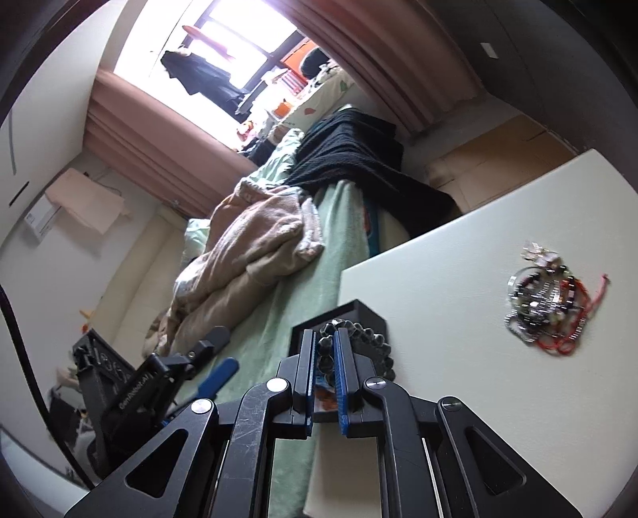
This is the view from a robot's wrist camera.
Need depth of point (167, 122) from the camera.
~51.6 inches
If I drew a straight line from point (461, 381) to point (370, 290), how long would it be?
~6.9 inches
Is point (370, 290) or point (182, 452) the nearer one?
point (182, 452)
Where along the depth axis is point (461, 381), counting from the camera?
~6.9 inches
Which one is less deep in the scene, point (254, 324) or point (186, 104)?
point (254, 324)
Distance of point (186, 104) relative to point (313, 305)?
~83.2 inches
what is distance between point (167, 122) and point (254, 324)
~70.6 inches
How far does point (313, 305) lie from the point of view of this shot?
~15.9 inches
